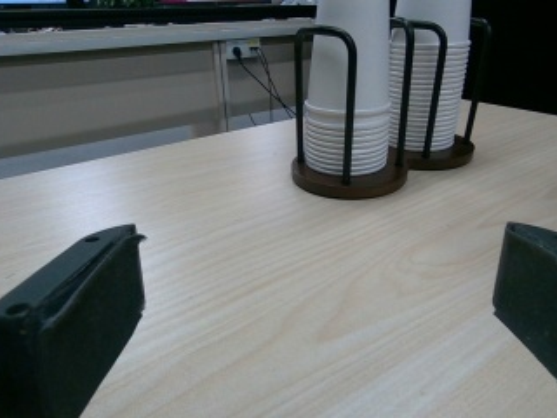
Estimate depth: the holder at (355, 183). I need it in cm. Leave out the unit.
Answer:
31.3
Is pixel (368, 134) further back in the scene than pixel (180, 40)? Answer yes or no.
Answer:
No.
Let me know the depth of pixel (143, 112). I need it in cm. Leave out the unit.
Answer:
158.1
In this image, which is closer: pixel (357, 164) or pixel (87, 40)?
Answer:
pixel (357, 164)
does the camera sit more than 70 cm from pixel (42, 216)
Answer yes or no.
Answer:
No.
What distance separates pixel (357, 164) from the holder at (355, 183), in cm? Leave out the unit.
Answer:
1.8
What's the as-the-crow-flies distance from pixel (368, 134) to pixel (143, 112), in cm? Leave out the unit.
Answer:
146.1
